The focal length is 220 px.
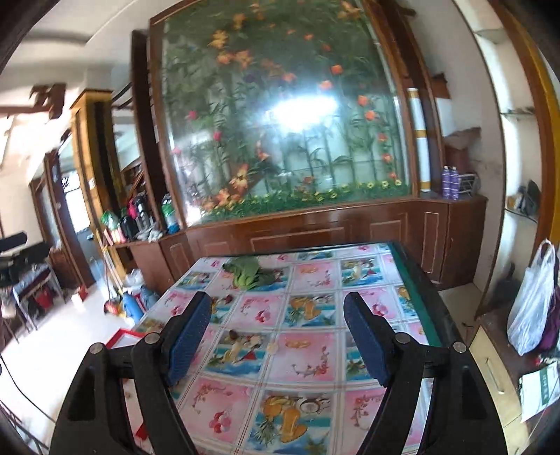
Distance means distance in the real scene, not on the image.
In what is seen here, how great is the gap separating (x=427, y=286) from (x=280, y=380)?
0.450 metres

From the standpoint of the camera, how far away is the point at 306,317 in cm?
50.5

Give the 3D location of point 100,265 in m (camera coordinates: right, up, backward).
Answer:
(-3.320, -0.532, -3.014)

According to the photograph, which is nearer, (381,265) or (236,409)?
(236,409)

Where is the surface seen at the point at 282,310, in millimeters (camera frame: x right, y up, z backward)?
(13, -194, -546)

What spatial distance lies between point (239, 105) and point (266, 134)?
0.305 metres

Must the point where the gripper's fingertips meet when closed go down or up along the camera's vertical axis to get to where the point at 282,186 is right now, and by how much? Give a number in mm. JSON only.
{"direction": "up", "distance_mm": 396}

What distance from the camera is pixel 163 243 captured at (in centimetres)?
160.0

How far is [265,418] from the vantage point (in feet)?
0.883

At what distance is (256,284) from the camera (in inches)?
25.97

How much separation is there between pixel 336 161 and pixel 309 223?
0.474m

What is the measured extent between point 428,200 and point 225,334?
146.3cm

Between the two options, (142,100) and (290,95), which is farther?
(142,100)

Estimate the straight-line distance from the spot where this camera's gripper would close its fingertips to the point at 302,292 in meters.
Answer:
0.495

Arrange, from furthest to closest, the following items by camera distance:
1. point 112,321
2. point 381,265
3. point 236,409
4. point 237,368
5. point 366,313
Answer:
point 112,321 → point 381,265 → point 237,368 → point 236,409 → point 366,313

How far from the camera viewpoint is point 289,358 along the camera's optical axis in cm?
39.5

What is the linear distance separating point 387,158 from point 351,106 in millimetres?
443

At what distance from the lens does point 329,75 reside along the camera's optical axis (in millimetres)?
1129

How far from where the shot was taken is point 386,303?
475 millimetres

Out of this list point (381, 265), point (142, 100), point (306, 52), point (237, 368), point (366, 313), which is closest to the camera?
point (366, 313)

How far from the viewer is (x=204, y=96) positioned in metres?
1.310

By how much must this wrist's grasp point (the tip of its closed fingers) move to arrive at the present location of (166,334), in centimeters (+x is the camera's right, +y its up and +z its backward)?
(-4.7, -0.4, 5.5)

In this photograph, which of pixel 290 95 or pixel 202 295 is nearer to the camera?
pixel 202 295

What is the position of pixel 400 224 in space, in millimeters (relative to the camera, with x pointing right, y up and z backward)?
(877, 90, -1366)

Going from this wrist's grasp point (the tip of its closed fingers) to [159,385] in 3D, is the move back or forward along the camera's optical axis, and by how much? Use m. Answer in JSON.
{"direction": "back", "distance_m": 0.080}

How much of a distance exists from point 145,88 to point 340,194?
1.975 m

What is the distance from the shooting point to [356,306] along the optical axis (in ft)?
0.311
